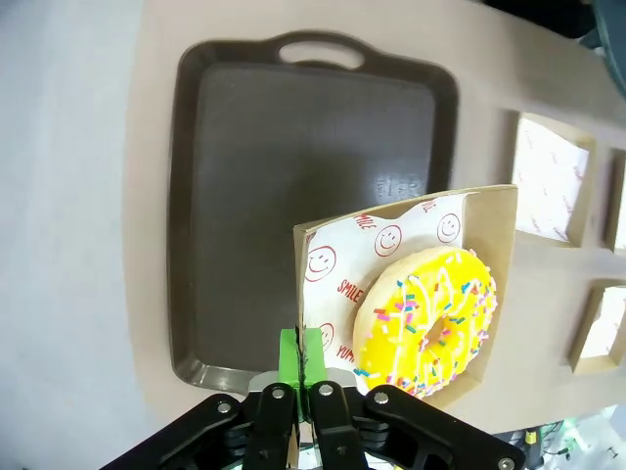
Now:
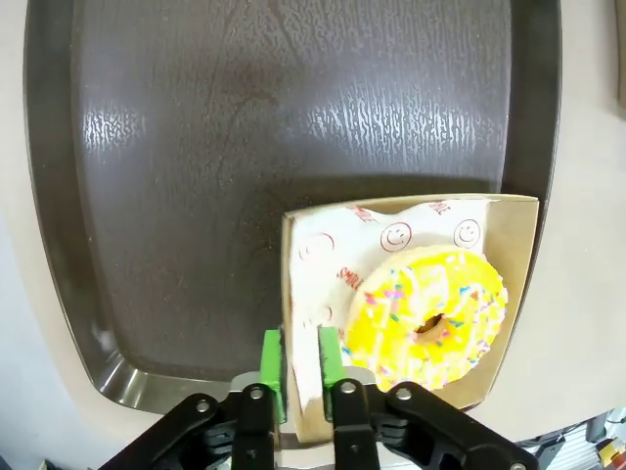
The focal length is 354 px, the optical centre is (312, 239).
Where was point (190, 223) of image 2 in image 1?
[250, 282]
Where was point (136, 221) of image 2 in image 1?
[220, 278]
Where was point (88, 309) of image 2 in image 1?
[180, 323]
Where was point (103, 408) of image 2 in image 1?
[162, 392]
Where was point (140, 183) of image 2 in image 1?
[225, 259]
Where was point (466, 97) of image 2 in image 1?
hidden
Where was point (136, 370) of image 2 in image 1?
[199, 363]
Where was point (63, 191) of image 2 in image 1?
[179, 257]
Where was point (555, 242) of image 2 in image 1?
hidden
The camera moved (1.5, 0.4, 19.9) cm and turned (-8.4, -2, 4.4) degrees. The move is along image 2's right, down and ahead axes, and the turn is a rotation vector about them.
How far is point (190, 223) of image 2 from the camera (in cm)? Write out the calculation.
Same point in image 1: (250, 282)
Lens distortion: small
Without the rotation = (250, 282) rotated by (8.4, 2, -4.4) degrees = (265, 234)
Parallax in x = 265 - 190 = 75 px
Pixels from centre = 265 - 312 = -47 px
Depth = (focal length * move right - pixels from centre * move ahead) / parallax = (354 * 1.5 - (-47) * 19.9) / 75 = (531 - (-935.3)) / 75 = 1466.3 / 75 = 19.6 cm
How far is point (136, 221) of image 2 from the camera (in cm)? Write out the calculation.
Same point in image 1: (220, 278)
Lens distortion: too large to triangulate
Estimated depth ~ 19.0 cm
